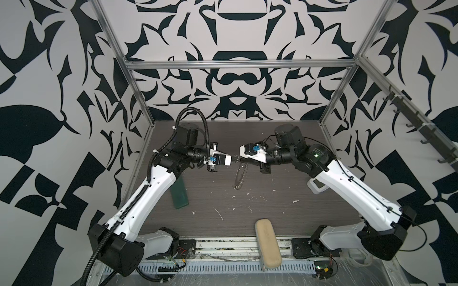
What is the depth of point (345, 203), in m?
0.46
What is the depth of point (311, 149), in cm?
49.7
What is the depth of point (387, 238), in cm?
39.3
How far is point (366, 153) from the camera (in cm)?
88.9
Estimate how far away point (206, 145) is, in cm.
51.7
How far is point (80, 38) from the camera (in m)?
0.68
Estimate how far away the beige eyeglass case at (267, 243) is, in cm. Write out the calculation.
Edge pixels: (257, 245), (277, 241)
Physical size: about 8.5 cm
Size in pixels = sqrt((277 - 257)^2 + (245 - 241)^2) = 20 px
Focal length: about 180 px
Depth = focal length * physical size / size in pixels = 180 * 8.5 / 20 = 76.5 cm
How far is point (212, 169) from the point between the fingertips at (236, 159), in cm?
10.1
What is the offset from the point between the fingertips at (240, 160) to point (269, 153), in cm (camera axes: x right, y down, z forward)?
8.9, -3.4, -8.2
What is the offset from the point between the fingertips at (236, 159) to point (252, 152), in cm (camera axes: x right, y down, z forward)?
4.1, -3.3, -12.4
